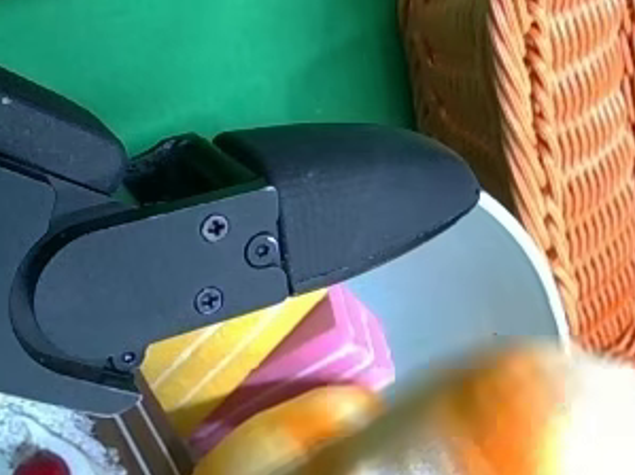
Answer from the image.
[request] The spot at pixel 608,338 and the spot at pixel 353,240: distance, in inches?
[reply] Approximately 13.1 inches.
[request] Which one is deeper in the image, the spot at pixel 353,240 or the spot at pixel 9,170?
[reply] The spot at pixel 353,240.
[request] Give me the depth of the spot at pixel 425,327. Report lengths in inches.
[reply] Approximately 10.9 inches.
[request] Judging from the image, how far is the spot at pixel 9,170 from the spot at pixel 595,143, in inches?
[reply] Approximately 12.9 inches.
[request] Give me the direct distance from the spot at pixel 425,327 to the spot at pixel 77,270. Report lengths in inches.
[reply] Approximately 7.2 inches.
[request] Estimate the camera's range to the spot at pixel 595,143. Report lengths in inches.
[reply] Approximately 15.1 inches.
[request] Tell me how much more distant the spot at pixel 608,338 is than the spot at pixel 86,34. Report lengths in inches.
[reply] Approximately 7.6 inches.
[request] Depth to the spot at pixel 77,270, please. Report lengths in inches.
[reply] Approximately 4.2 inches.
